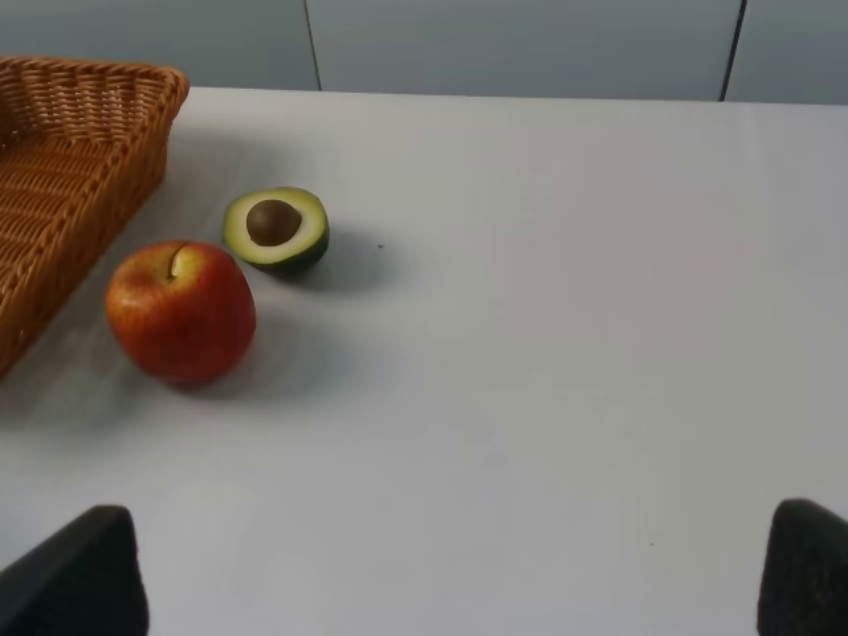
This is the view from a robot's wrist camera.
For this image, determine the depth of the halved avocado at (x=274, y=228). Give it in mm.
I'd say 498 mm.
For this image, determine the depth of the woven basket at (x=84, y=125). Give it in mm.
I'd say 631 mm.
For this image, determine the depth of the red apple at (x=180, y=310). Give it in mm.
I'd say 427 mm.
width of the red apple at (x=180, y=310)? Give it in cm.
Just about 7.5 cm.
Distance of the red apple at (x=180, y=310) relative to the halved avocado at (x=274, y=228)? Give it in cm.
Estimated: 9.6 cm.
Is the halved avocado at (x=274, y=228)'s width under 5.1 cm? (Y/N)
N
